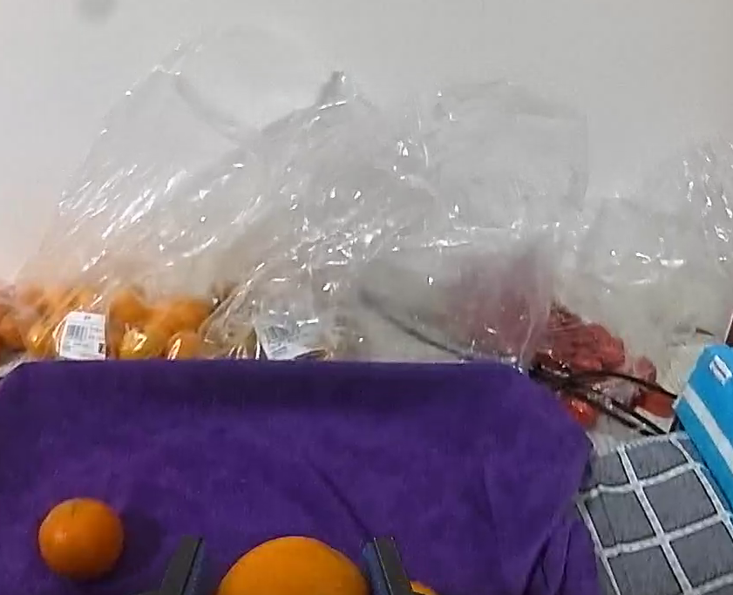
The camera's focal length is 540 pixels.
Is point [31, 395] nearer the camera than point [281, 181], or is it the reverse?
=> point [31, 395]
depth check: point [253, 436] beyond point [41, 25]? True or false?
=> false
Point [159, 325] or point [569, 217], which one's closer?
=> point [569, 217]
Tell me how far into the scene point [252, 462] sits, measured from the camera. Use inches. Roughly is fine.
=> about 11 inches
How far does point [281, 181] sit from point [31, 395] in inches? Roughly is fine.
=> about 9 inches
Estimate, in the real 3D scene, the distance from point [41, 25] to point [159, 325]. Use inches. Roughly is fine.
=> about 11 inches
